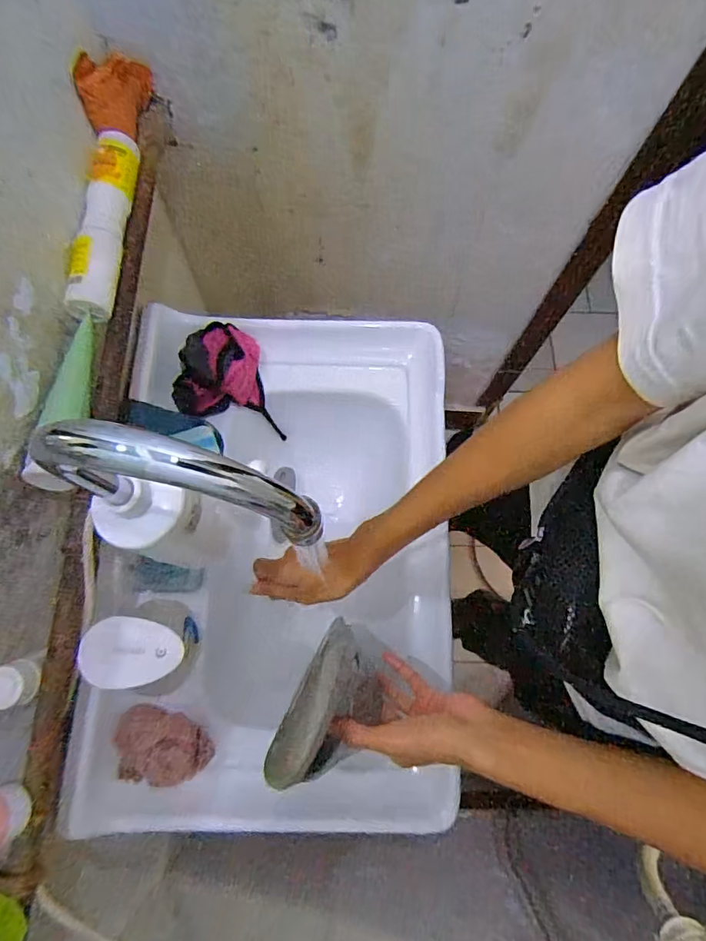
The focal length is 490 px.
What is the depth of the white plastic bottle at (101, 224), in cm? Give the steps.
Opposite edges: (118, 132), (85, 313)
Physical size ≈ 18.4 cm
Size in pixels = sqrt((118 - 85)^2 + (313 - 132)^2) = 184 px
Depth = focal length * physical size / size in pixels = 490 * 18.4 / 184 = 49.0 cm
